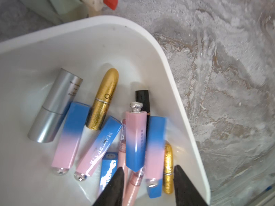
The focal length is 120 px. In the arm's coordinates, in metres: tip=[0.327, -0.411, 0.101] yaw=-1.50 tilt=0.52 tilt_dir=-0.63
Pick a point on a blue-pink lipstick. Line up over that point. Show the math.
Blue-pink lipstick: pixel (99, 146)
Going straight down, the gripper lands at: (134, 146)
Offset right in the image ≈ -0.041 m
Offset up in the image ≈ 0.002 m
Image right, in the arm's axes = (cos(yaw), sin(yaw)) = (cos(-1.50), sin(-1.50)) = (0.071, -0.997)
Image up, in the arm's axes = (-sin(yaw), cos(yaw)) = (0.997, 0.071)
Move = offset right × image right + offset up × image up = -0.041 × (0.071, -0.997) + 0.002 × (0.997, 0.071) = (-0.001, 0.041) m
New position = tip + move = (0.327, -0.411) + (-0.001, 0.041) = (0.326, -0.370) m
Length of the move = √((-0.001)² + 0.041²) = 0.041 m
Lined up before moving (within 0.02 m)? 0.041 ≥ 0.02, so no
